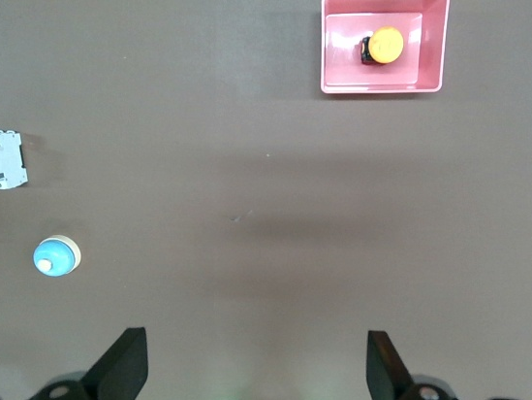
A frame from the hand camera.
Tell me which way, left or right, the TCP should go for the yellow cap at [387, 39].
right
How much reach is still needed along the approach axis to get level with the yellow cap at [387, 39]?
0.286 m
